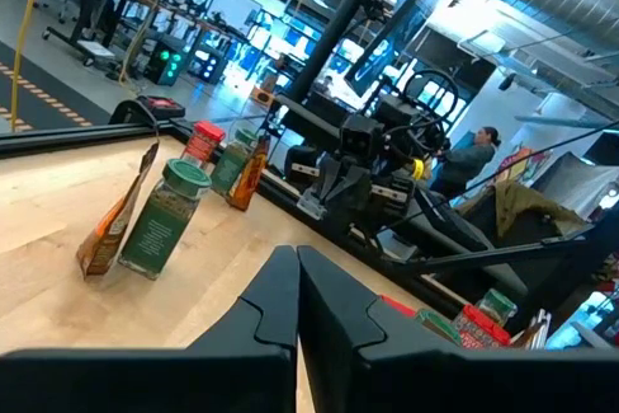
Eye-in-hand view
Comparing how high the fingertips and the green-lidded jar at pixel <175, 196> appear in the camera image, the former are lower.
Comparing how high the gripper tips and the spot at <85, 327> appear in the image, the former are higher.
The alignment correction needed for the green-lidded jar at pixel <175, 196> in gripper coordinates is 3.1 inches left and 2.7 inches down.
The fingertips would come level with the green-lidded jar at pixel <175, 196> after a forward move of 9.7 inches.
